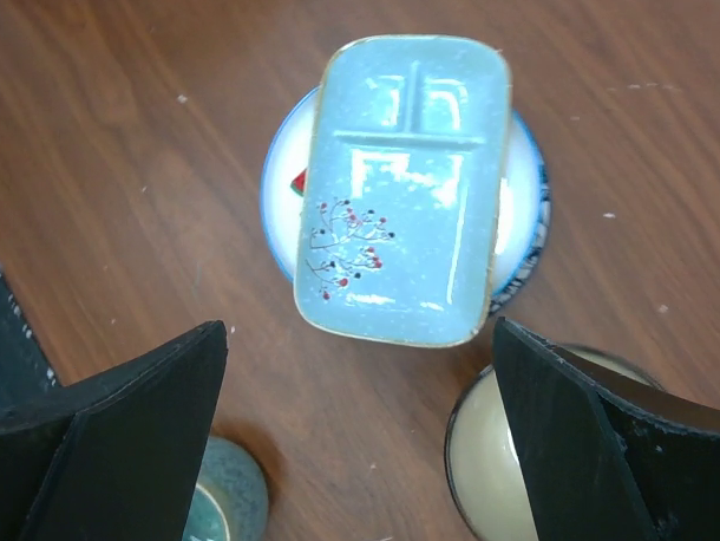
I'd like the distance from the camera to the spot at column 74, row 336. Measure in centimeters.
41 cm
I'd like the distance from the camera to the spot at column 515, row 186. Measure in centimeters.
34 cm
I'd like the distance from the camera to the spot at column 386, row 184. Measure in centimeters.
35 cm
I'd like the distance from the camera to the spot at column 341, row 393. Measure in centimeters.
39 cm
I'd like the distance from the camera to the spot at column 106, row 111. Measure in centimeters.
43 cm
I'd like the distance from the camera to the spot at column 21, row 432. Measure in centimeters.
6 cm
